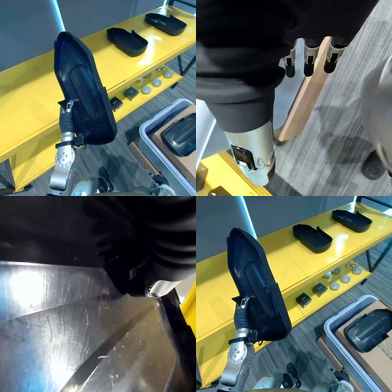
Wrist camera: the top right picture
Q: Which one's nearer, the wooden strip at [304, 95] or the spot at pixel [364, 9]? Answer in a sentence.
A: The spot at pixel [364, 9] is the nearer one.
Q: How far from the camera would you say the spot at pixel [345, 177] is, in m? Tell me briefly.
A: Estimated at 0.523 m.
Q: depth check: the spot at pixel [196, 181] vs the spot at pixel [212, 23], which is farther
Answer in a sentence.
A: The spot at pixel [196, 181] is the farther one.
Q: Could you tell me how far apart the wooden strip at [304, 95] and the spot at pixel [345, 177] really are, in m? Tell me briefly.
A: ~0.399 m
